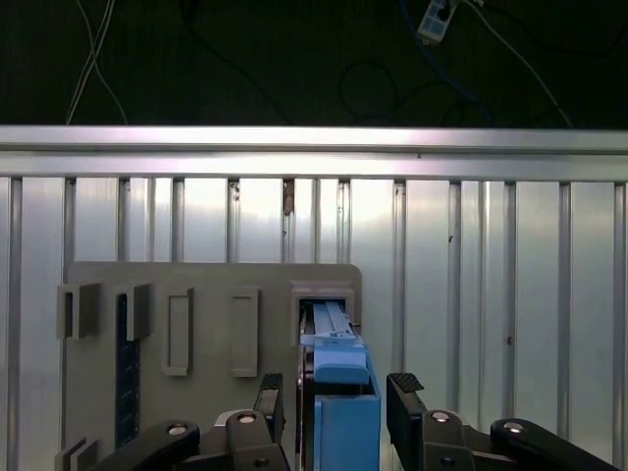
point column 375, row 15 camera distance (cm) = 110
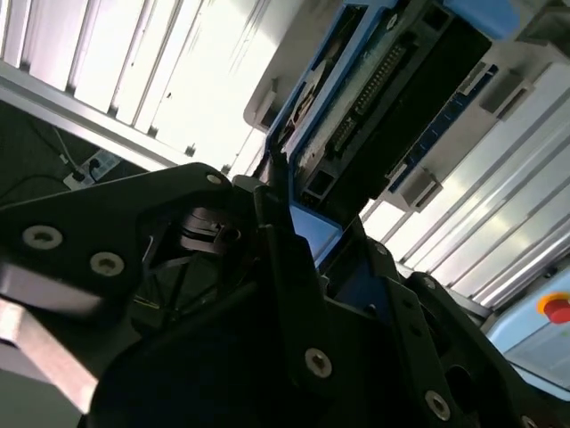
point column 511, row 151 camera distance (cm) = 35
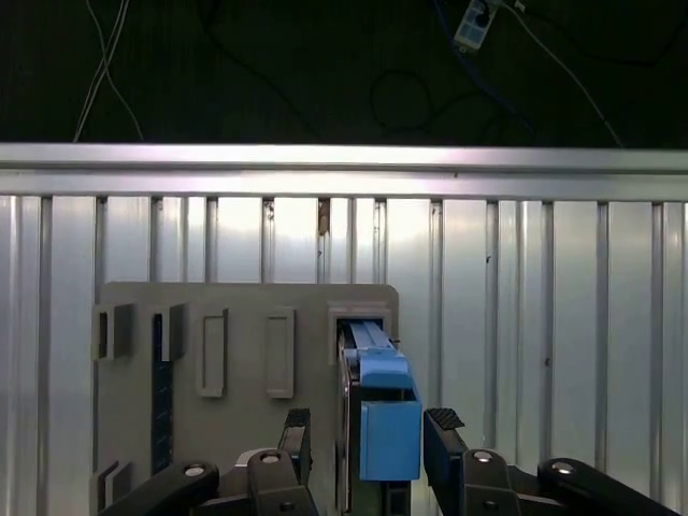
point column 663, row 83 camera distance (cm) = 113
